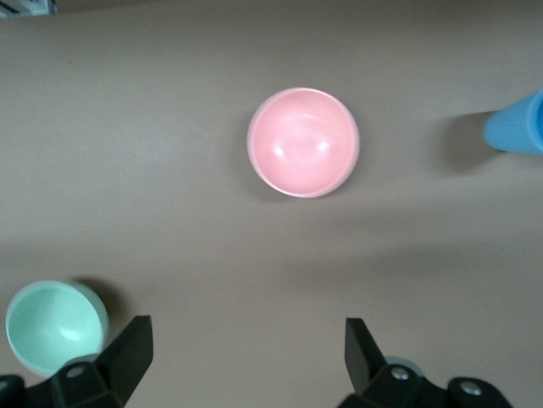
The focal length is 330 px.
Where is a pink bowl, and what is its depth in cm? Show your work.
Pixel: (302, 139)
Edges: (248, 142), (358, 142)
Size in pixels = 358 − 248 = 110 px
Physical size ≈ 14.0 cm
Distance = focal length × physical size / size in pixels = 330 × 14.0 / 110 = 42.0 cm
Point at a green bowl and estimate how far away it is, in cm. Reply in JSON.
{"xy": [57, 323], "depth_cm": 49.5}
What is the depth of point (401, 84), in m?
0.46
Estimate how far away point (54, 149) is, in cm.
48.2
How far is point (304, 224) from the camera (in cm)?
47.9
